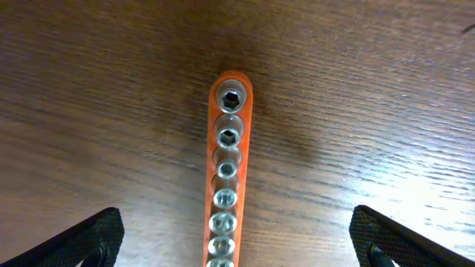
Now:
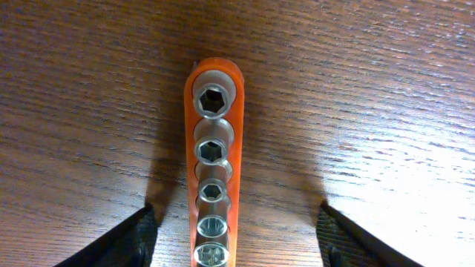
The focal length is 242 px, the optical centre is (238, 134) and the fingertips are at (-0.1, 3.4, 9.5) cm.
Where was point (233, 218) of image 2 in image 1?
[241, 195]
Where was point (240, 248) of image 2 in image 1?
[244, 227]
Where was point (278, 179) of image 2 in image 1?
[277, 168]
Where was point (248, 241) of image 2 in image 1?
[251, 222]
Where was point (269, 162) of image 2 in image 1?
[270, 154]
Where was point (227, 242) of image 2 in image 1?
[236, 213]
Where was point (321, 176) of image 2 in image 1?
[312, 167]
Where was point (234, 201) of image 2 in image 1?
[242, 181]
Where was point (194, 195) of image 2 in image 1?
[210, 175]
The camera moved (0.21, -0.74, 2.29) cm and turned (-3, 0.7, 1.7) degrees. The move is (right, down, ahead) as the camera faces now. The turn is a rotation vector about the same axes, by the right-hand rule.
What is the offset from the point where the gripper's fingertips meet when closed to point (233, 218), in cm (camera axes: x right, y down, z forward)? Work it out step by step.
Match in image 1: (241, 195)
Lens distortion: small
Corrected for the turn = (241, 195) rotated by (3, -0.7, -1.7) degrees = (240, 182)
Shift in y = 182 − 218 = -36 px
Pixels from centre = 182 − 134 = 48 px
Depth = (focal length × move down − pixels from centre × move ahead) ÷ shift = (242 × (-0.74) − 48 × 2.29) ÷ (-36) = (-179.08 − 109.92) ÷ (-36) = -289 ÷ (-36) = 8.0 cm
Right of the camera = (x − centre x) × depth ÷ focal length = (233 − 238) × 8.0 ÷ 242 = -0.2 cm
Down from the camera = (y − centre y) × depth ÷ focal length = (218 − 134) × 8.0 ÷ 242 = 2.8 cm
From the fingertips = (right, down, depth) − fingertips = (-0.2, 2.8, 8.0) − (-0.1, 3.4, 9.5) = (-0.1, -0.6, -1.5) cm
Would the fingertips close on that exact spot? maybe
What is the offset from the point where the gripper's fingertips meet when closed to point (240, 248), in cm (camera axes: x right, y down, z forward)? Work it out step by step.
Match in image 1: (244, 227)
Lens distortion: small
Corrected for the turn = (244, 227) rotated by (3, -0.7, -1.7) degrees = (243, 213)
Shift in y = 213 − 248 = -35 px
Pixels from centre = 213 − 134 = 79 px
Depth = (focal length × move down − pixels from centre × move ahead) ÷ shift = (242 × (-0.74) − 79 × 2.29) ÷ (-35) = (-179.08 − 180.91) ÷ (-35) = -359.99 ÷ (-35) = 10.3 cm
Right of the camera = (x − centre x) × depth ÷ focal length = (240 − 238) × 10.3 ÷ 242 = 0.1 cm
Down from the camera = (y − centre y) × depth ÷ focal length = (248 − 134) × 10.3 ÷ 242 = 4.9 cm
From the fingertips = (right, down, depth) − fingertips = (0.1, 4.9, 10.3) − (-0.1, 3.4, 9.5) = (0.2, 1.5, 0.8) cm
Would the fingertips close on that exact spot? maybe
